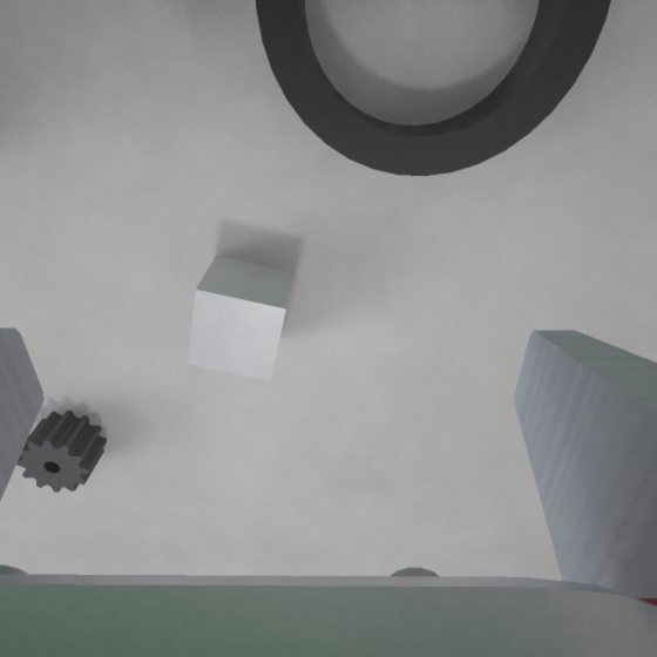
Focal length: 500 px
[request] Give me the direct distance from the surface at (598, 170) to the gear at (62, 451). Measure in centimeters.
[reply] Roughly 26.0 cm in a straight line.
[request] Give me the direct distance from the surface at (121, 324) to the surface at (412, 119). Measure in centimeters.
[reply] Roughly 15.1 cm in a straight line.
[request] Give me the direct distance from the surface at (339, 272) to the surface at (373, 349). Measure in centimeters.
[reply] Roughly 4.1 cm in a straight line.
